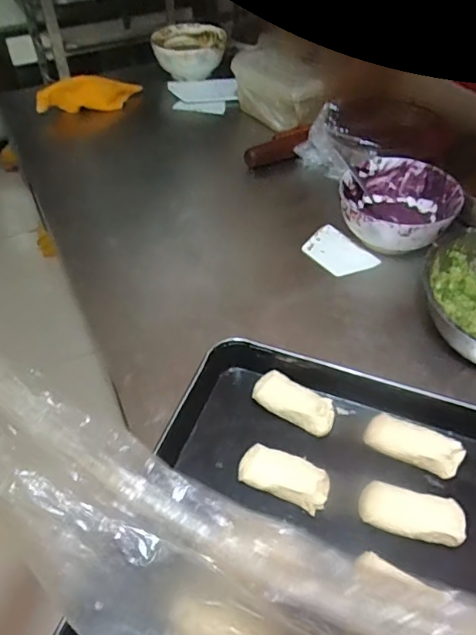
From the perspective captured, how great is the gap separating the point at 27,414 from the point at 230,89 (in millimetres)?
1060

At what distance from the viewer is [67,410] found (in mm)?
353

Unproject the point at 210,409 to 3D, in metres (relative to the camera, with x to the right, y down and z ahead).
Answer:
(-0.032, 0.109, 0.594)

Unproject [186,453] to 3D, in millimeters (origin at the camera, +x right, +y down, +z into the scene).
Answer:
(-57, 151, 558)

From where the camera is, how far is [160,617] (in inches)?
14.19

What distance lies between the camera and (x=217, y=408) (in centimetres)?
59.6

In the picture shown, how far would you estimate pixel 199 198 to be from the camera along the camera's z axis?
2.957 feet

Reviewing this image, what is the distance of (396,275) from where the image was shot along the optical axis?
0.749 m

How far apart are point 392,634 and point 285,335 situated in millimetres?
415

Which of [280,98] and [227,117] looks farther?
[227,117]

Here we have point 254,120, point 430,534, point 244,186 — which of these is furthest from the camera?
point 254,120

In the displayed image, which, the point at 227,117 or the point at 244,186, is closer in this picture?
the point at 244,186

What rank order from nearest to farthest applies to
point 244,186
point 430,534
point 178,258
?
point 430,534 → point 178,258 → point 244,186

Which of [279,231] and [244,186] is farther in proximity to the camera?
[244,186]

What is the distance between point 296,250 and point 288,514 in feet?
1.385

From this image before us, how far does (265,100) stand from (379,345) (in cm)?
61.8

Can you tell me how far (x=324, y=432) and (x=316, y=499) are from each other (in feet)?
0.281

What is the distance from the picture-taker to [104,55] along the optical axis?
5.647 ft

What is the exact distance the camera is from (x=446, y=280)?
0.717m

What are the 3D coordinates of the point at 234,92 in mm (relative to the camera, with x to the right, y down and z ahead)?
(-9, -536, 1194)

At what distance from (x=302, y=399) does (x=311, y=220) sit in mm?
394

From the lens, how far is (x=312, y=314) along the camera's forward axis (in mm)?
711

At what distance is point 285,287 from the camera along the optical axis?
0.743 meters
